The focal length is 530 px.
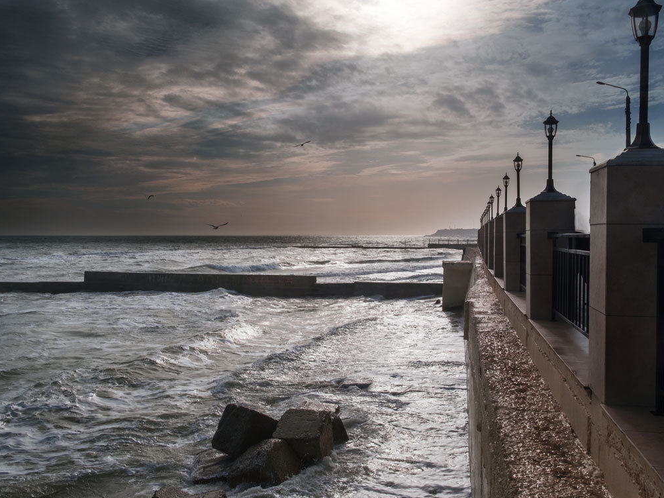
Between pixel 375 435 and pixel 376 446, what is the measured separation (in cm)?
36

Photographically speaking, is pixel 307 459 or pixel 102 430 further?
pixel 102 430

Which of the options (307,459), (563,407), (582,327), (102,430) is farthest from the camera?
(102,430)

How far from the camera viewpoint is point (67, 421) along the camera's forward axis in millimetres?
8077

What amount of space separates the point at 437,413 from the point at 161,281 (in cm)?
2273

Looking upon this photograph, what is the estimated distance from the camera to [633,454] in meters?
2.42

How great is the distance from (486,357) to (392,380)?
517 cm

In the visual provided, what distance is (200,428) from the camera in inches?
302

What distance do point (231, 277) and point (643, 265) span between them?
25546 mm

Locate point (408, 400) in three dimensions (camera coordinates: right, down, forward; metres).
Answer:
(1.21, 2.42, 8.62)

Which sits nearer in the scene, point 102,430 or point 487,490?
point 487,490

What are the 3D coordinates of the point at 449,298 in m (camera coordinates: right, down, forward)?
(4.10, 1.74, 18.98)

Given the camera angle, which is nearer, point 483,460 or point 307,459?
point 483,460

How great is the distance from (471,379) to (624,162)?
14.1 feet

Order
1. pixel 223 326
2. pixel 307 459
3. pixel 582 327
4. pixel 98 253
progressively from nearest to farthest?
1. pixel 582 327
2. pixel 307 459
3. pixel 223 326
4. pixel 98 253

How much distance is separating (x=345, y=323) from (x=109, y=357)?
720 cm

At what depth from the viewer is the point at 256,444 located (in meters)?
6.22

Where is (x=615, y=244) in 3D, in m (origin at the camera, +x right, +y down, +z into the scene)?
(1.54, -0.02, 2.98)

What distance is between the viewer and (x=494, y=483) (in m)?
3.08

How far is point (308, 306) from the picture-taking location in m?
22.4

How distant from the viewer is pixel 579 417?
3.23m

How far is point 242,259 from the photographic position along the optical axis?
6306 cm

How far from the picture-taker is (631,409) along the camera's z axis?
9.60 ft
